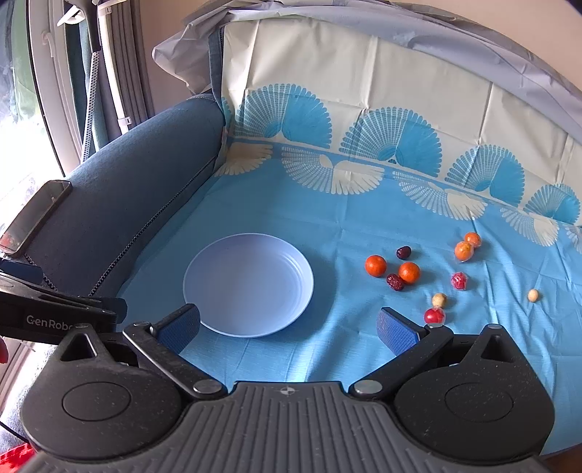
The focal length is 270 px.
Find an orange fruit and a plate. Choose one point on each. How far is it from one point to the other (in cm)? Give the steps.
Orange fruit: pixel (409, 271), depth ~ 40.0 cm
Plate: pixel (249, 285), depth ~ 40.2 cm
Gap across the image ~ 24.9 cm
Depth gap = 40.2 - 40.0 = 0.2 cm
Total distance = sqrt(gap across the image**2 + depth gap**2) = sqrt(24.9**2 + 0.2**2) = 24.9 cm
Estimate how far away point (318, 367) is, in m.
0.309
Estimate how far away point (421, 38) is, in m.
0.428
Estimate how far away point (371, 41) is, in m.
0.480
